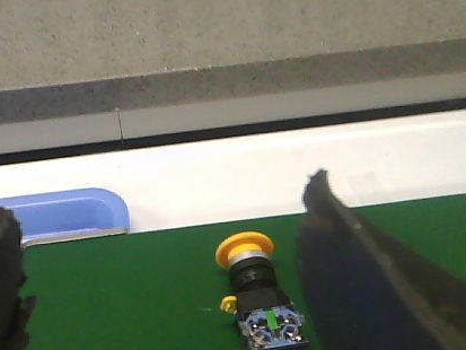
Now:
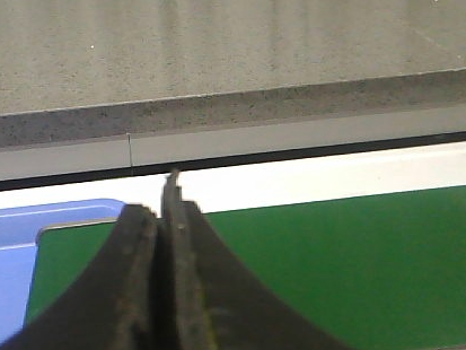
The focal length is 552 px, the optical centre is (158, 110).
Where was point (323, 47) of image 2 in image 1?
[333, 0]
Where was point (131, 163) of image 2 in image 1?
[122, 136]
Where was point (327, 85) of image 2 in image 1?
[338, 54]
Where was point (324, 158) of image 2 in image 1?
[329, 127]
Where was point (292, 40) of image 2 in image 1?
out of view
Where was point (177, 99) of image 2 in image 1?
[172, 73]
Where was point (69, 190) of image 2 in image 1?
[55, 167]
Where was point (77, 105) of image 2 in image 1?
[60, 81]
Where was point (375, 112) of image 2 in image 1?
[387, 81]
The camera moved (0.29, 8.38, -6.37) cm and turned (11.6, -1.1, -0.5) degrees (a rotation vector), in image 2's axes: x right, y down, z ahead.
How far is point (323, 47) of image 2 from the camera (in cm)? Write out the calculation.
Match in image 1: (333, 0)
Lens distortion: small
Without the rotation = (333, 0) rotated by (-11.6, 1.1, 0.5) degrees = (342, 114)
Parallax in y = 114 - 47 = 67 px
Pixels from centre = 114 - 110 = 4 px
Depth = (focal length * move down - pixels from centre * move ahead) / parallax = (552 * 8.38 - 4 * (-6.37)) / 67 = (4625.76 - (-25.48)) / 67 = 4651.24 / 67 = 69.4 cm
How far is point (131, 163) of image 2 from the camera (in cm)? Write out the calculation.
Match in image 1: (122, 136)
Lens distortion: small
Without the rotation = (122, 136) rotated by (-11.6, 1.1, 0.5) degrees = (131, 250)
Parallax in y = 250 - 163 = 87 px
Pixels from centre = 250 - 110 = 140 px
Depth = (focal length * move down - pixels from centre * move ahead) / parallax = (552 * 8.38 - 140 * (-6.37)) / 87 = (4625.76 - (-891.8)) / 87 = 5517.56 / 87 = 63.4 cm
